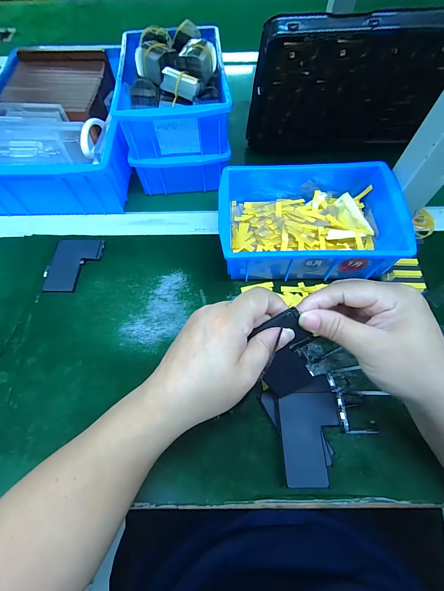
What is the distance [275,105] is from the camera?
34.1 centimetres

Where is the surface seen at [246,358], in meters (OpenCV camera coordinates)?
(0.016, 0.043, 0.187)

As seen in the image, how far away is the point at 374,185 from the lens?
13.30 inches

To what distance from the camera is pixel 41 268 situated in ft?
1.125

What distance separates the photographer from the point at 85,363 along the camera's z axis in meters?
0.294

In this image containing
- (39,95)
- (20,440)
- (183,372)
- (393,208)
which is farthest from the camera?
(39,95)

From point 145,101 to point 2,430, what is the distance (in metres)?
0.398

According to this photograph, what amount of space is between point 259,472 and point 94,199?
1.222ft

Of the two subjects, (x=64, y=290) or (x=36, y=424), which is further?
(x=64, y=290)

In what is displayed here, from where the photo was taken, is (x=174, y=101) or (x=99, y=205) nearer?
(x=174, y=101)

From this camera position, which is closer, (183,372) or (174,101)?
(183,372)

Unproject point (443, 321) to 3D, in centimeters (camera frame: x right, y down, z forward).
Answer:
(25.4, 3.0, 31.3)

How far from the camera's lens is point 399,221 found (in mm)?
294

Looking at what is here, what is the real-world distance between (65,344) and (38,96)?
72.0 cm

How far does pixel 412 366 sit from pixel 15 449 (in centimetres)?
34.1

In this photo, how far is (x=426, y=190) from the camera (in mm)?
305

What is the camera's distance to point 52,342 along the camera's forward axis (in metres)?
0.303

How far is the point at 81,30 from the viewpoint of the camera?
2.221ft

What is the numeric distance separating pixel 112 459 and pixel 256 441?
137 mm

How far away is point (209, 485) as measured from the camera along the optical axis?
242 millimetres

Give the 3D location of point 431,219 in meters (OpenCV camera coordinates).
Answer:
(0.284, -0.103, 0.369)

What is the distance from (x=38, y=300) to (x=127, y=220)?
153 millimetres

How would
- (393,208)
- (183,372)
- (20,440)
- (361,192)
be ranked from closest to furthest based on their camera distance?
(183,372) < (20,440) < (393,208) < (361,192)
